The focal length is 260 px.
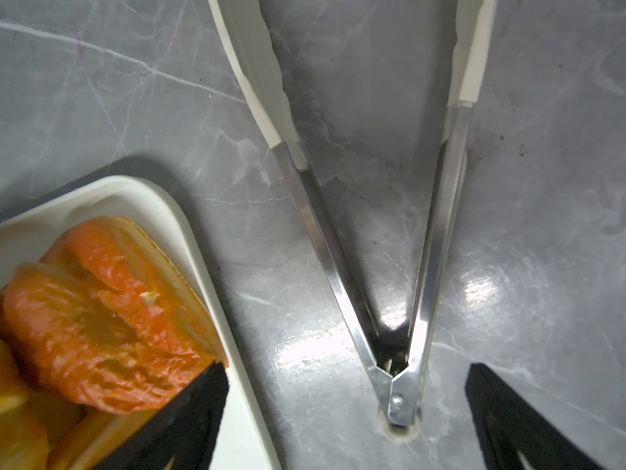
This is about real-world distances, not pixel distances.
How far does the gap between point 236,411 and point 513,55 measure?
23.1 centimetres

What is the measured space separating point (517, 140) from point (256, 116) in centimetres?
11.0

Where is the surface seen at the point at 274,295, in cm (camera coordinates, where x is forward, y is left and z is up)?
(15.5, 2.1, -3.2)

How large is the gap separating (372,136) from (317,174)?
32 millimetres

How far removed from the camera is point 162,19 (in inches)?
5.54

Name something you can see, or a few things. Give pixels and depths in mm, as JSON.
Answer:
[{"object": "fake bread", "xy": [101, 318], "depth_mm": 149}, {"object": "white tray", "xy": [135, 196], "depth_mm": 160}]

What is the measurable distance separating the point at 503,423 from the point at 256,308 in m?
0.126

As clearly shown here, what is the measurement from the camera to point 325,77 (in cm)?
12.2

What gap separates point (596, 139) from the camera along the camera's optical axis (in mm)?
93

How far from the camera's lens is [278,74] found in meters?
0.126

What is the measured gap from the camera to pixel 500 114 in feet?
0.336

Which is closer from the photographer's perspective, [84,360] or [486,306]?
[486,306]

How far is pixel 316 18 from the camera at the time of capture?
0.118 metres

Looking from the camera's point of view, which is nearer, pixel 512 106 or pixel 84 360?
pixel 512 106

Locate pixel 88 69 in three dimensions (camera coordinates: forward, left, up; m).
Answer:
(0.160, 0.123, 0.086)

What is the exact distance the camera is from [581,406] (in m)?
0.116

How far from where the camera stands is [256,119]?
4.24 inches
